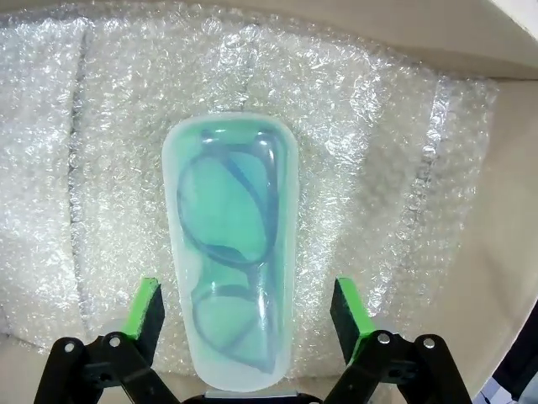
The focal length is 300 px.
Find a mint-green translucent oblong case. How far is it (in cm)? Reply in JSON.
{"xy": [230, 162], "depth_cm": 13.7}
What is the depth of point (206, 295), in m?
0.154
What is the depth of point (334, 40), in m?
0.136
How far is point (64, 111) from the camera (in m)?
0.131
